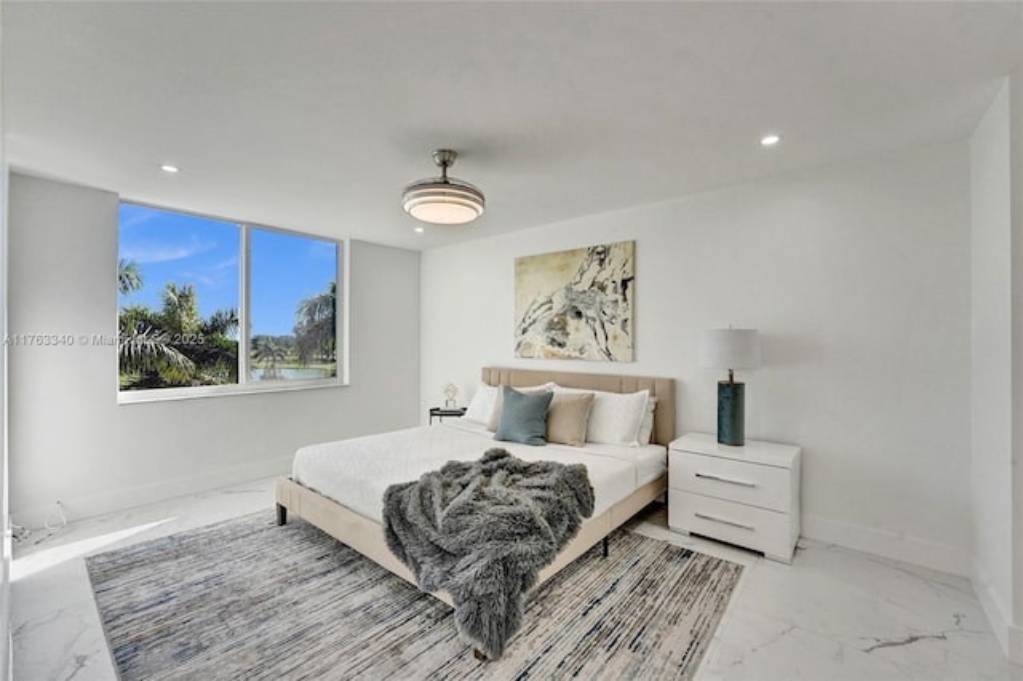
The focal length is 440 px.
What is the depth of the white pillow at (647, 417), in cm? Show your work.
Edge pixels: (653, 395), (642, 445)
True size ~ 39.8 cm
Apparent size = sqrt((653 - 642)**2 + (445 - 395)**2) = 51 px
Depth = focal length * true size / apparent size = 440 * 39.8 / 51 = 343.4 cm
